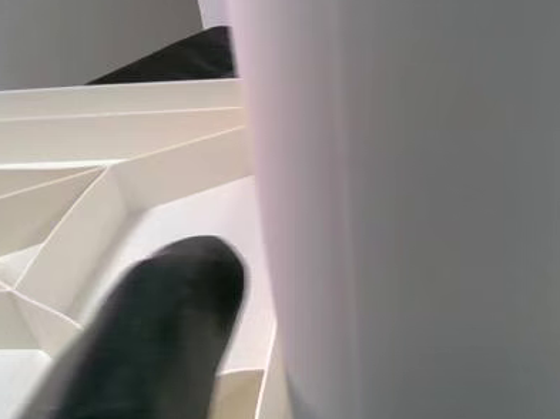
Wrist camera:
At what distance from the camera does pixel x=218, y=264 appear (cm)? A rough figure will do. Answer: ~9 cm.
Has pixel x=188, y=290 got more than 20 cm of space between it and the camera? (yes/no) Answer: No.
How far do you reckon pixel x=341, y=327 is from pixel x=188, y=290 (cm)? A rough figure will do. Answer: ~3 cm.
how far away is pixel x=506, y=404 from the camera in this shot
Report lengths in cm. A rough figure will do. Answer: ~6 cm.
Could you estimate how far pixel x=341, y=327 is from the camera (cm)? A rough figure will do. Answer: ~6 cm.
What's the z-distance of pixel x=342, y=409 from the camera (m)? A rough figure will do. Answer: ~0.06 m.
